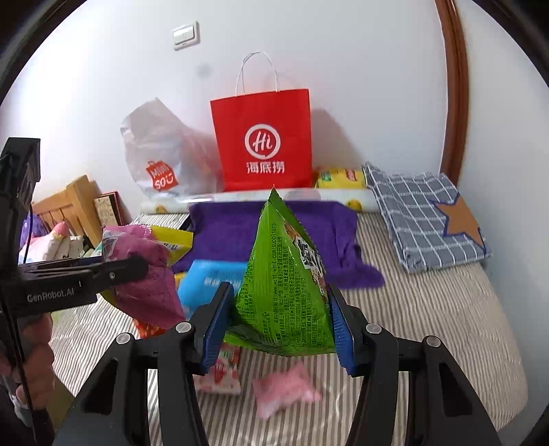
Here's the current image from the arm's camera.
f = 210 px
Length of the straight line joining pixel 327,233 and pixel 168,73 in millimeters? Return JSON.

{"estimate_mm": 657}

How far back from the lens is pixel 278,66 in millimeters? Return JSON.

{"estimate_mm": 435}

Say the depth of pixel 327,233. In millimeters, please. Return JSON.

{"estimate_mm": 405}

Which has more distance from the camera: pixel 336,283 or pixel 168,73? Return JSON.

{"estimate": "pixel 168,73"}

Is pixel 312,190 more than 270 millimetres from where the picture was taken? Return JSON.

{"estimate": true}

Out of pixel 97,226 and pixel 409,294, which is closer in? Return JSON.

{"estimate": "pixel 409,294"}

